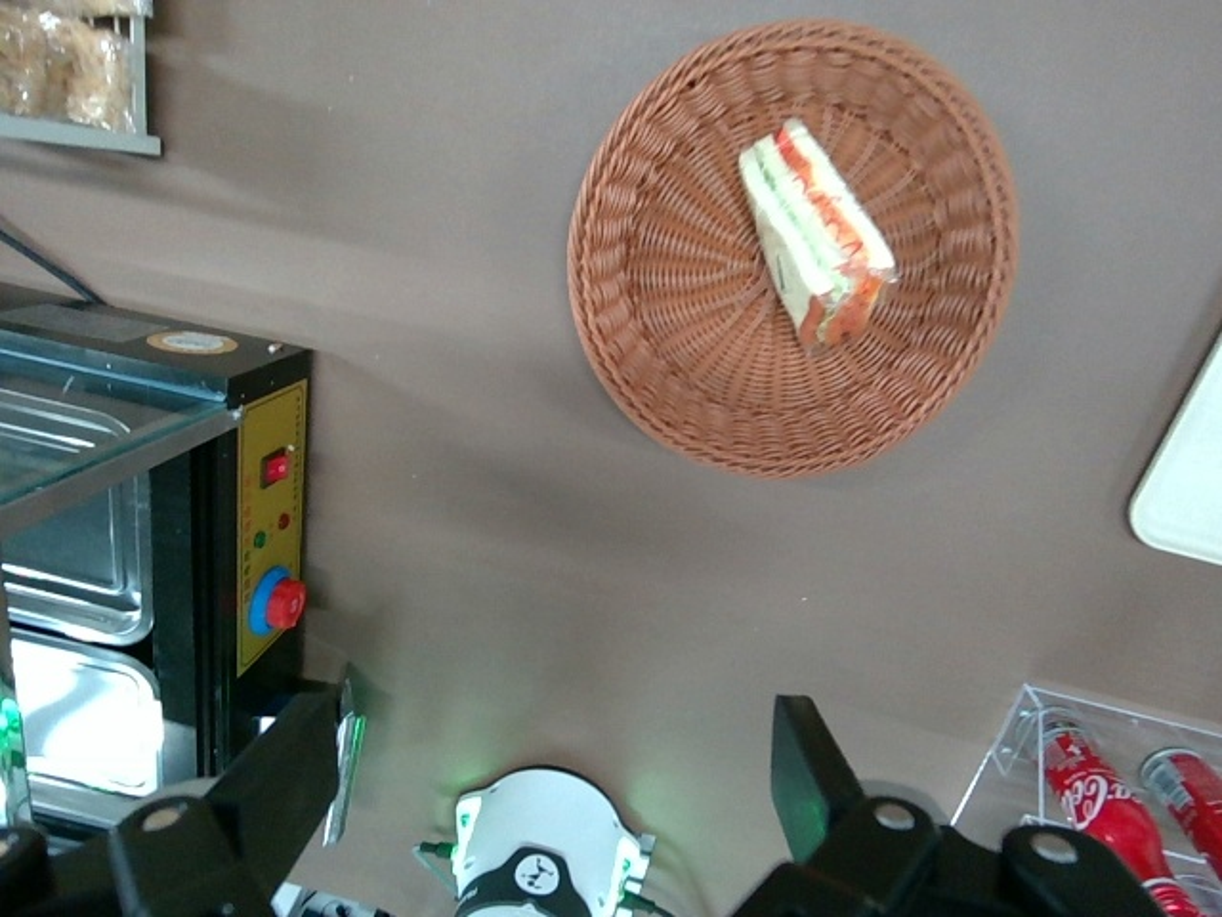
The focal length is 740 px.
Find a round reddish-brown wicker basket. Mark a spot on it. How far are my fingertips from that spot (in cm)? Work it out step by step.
Where the fingertips would meet: pixel (561, 706), depth ≈ 16.3 cm
Round reddish-brown wicker basket: pixel (669, 323), depth ≈ 55.6 cm
Forward = object depth - fingertip depth = 55.6 - 16.3 = 39.3 cm
Right of the fingertips ≈ 5.2 cm
Down from the fingertips ≈ -16.1 cm
Distance = √(forward² + right² + down²) = √(39.3² + 5.2² + (-16.1)²) = 42.8 cm
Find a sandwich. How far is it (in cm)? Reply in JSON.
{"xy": [814, 234], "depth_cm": 43.9}
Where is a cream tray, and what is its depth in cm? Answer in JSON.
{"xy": [1188, 478], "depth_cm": 56.1}
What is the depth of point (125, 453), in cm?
40.9
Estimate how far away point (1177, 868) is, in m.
0.599
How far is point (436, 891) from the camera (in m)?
0.803
